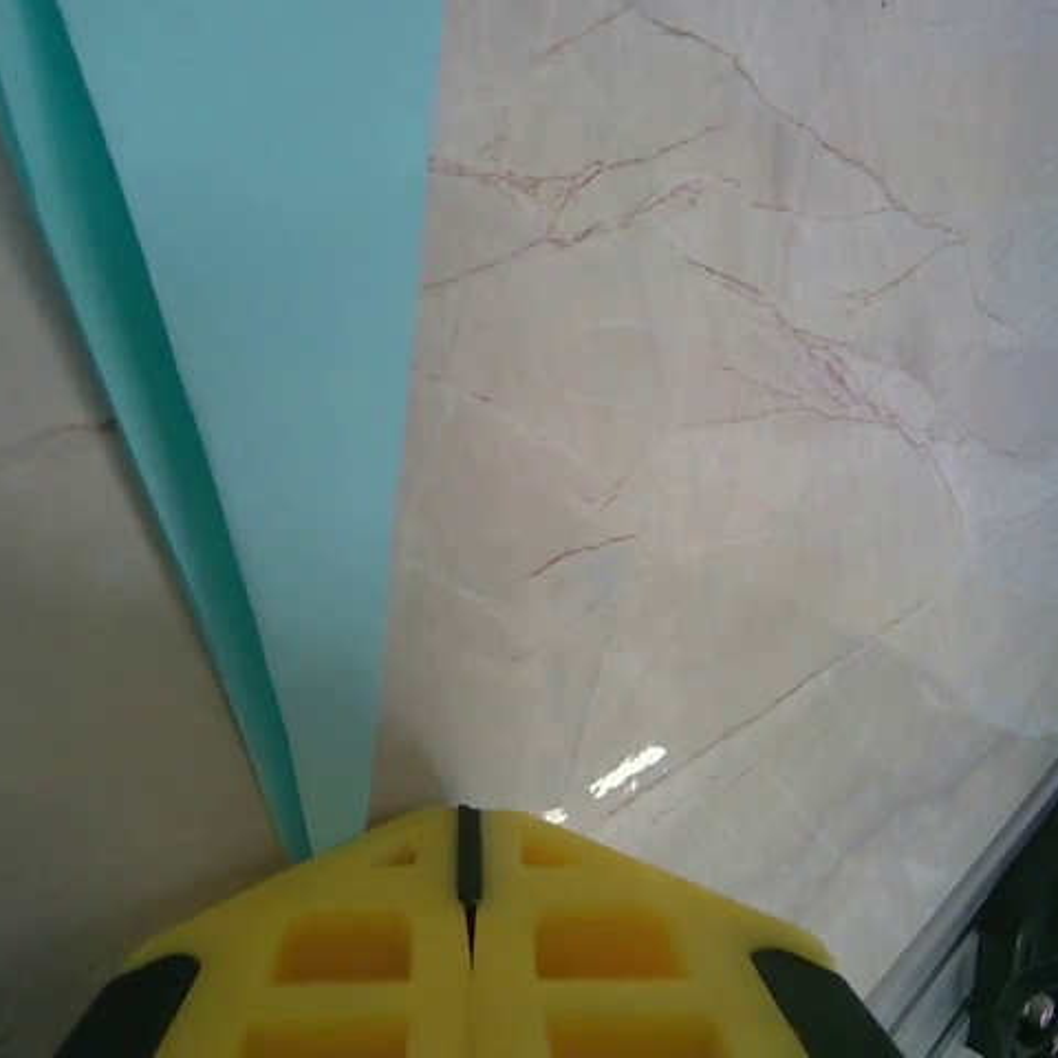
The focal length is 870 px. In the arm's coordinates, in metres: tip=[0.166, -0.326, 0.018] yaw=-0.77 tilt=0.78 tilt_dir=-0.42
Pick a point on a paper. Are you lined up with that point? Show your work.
Paper: at (267, 331)
Spot straight below the gripper: (452, 848)
Gap right in the image ≈ -0.020 m
Gap up in the image ≈ 0.055 m
Image right, in the arm's axes = (cos(yaw), sin(yaw)) = (cos(-0.77), sin(-0.77)) = (0.718, -0.696)
Image up, in the arm's axes = (-sin(yaw), cos(yaw)) = (0.696, 0.718)
Move = gap right × image right + gap up × image up = -0.020 × (0.718, -0.696) + 0.055 × (0.696, 0.718) = (0.024, 0.053) m
New position = tip + move = (0.166, -0.326) + (0.024, 0.053) = (0.190, -0.273) m
Length of the move = √(0.024² + 0.053²) = 0.058 m
Lined up (within 0.02 m)? 0.058 ≥ 0.02, so no
